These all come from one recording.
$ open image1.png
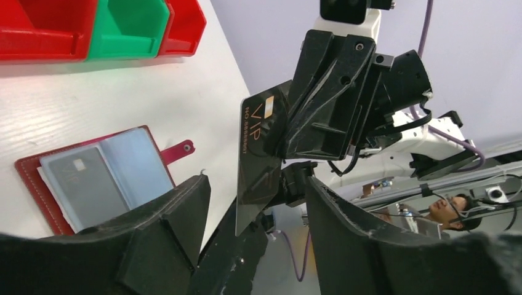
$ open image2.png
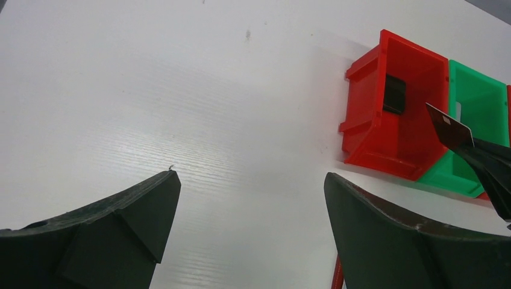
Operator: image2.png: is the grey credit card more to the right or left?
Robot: right
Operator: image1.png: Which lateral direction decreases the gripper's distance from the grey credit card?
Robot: left
